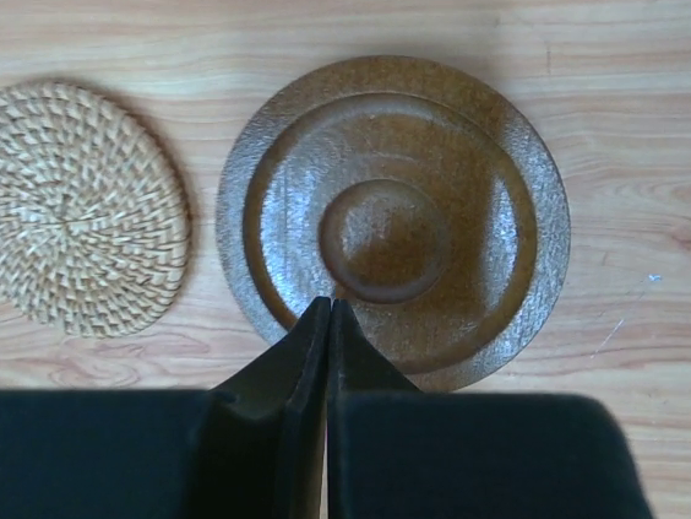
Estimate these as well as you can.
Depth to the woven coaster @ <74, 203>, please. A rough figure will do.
The camera is 172 mm from the woven coaster @ <74, 203>.
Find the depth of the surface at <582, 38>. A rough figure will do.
Maybe 126 mm.
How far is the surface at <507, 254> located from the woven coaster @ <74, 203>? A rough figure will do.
I'd say 151 mm.
